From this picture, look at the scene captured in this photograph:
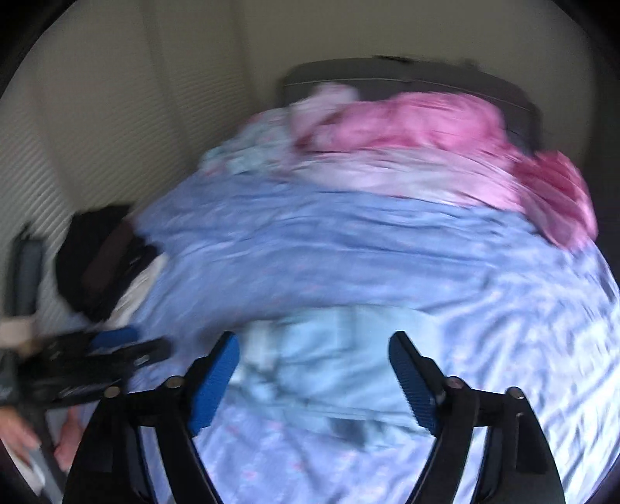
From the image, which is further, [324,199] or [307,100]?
[307,100]

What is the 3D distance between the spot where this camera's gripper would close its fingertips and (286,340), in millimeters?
125

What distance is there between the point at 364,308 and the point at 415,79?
1.583 m

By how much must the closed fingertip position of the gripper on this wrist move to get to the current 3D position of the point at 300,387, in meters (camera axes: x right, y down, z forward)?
(-0.017, 0.103, 0.121)

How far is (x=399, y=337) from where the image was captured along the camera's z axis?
101 millimetres

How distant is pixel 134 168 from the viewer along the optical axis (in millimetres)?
1054

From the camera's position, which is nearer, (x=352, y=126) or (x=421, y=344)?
(x=421, y=344)

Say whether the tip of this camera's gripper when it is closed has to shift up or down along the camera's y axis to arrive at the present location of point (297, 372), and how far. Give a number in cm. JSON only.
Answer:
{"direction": "down", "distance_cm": 8.4}

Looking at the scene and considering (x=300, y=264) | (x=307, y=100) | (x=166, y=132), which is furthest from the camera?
(x=166, y=132)

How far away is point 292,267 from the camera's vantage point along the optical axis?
0.443 meters

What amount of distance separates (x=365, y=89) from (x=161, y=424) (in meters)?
1.703

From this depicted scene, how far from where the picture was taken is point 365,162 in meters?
0.567

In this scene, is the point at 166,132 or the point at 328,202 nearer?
the point at 328,202

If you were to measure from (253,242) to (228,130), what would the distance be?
1691mm

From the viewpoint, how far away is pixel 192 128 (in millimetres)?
1351

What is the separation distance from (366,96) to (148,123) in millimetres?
1401

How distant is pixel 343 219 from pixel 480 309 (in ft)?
1.026

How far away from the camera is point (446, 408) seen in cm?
6.0

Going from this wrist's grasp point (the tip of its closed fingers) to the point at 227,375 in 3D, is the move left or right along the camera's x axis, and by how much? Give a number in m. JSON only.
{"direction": "left", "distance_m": 0.041}

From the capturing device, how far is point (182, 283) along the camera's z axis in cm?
46.1

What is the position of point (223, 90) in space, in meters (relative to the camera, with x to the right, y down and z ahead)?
(-0.740, -1.428, 1.438)

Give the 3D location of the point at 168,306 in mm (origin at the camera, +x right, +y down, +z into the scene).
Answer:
(-301, 83, 424)

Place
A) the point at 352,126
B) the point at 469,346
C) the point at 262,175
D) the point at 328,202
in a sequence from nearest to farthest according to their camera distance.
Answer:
the point at 469,346 → the point at 328,202 → the point at 352,126 → the point at 262,175

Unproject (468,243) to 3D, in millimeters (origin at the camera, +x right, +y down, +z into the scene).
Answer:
(295, -44, 387)

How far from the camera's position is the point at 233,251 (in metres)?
0.502

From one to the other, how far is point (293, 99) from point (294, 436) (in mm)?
1851

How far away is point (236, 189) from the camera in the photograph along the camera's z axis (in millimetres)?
669
